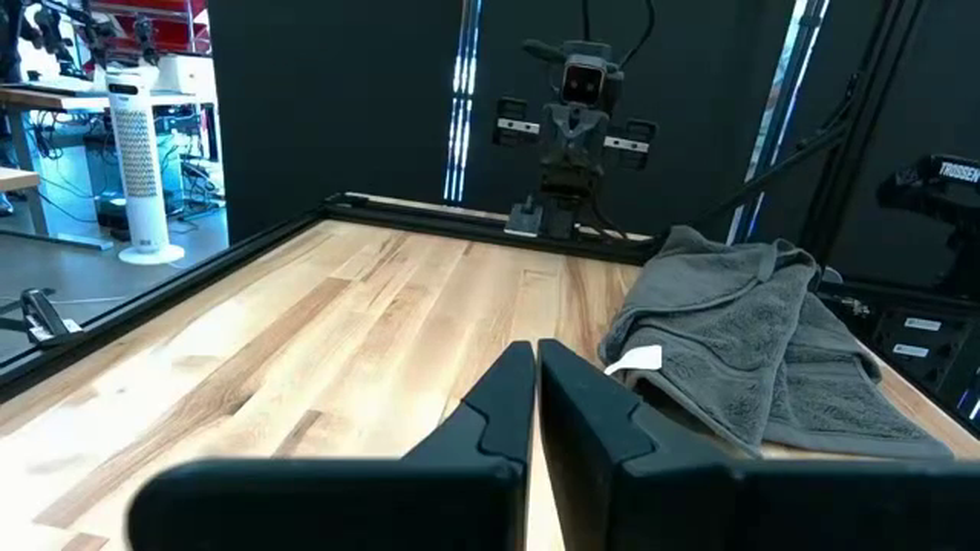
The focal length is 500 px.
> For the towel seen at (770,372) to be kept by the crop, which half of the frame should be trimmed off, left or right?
Left.
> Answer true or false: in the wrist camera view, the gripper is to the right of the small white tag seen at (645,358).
False.
